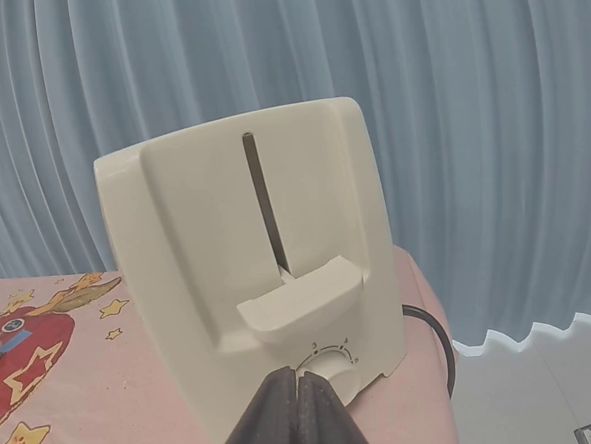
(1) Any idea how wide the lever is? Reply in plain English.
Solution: The real width of the lever is roughly 0.9 inches.
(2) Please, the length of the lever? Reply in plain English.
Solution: At its longest, the lever measures roughly 1.9 inches.
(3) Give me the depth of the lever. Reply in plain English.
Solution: The photo places the lever at a depth of 4.2 inches.
